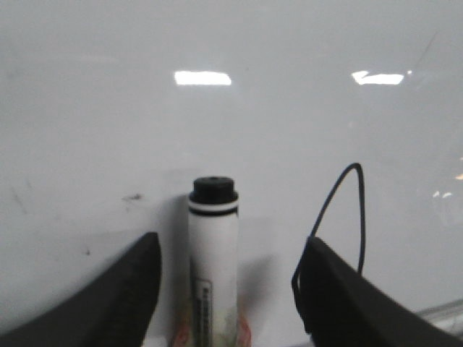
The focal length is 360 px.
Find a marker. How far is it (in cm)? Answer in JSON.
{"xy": [213, 199], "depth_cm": 10.6}
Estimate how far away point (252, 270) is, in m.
0.142
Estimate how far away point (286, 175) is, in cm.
13.8
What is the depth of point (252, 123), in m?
0.128
